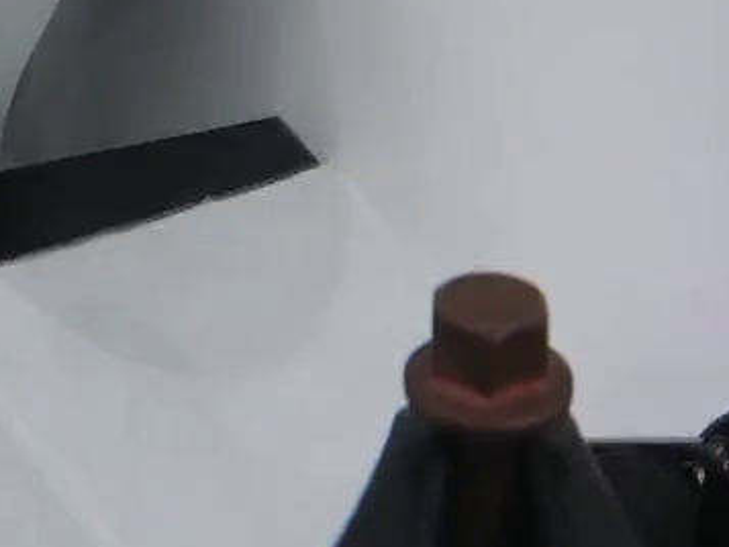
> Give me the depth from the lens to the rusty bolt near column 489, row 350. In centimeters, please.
10.3 centimeters
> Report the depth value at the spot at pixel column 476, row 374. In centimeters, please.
10.5 centimeters
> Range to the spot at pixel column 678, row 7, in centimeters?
47.0 centimeters
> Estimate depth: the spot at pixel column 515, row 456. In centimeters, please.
10.6 centimeters
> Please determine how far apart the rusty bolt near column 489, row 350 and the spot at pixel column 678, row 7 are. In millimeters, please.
416 millimeters
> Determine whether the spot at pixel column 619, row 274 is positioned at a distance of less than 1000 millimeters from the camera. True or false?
true
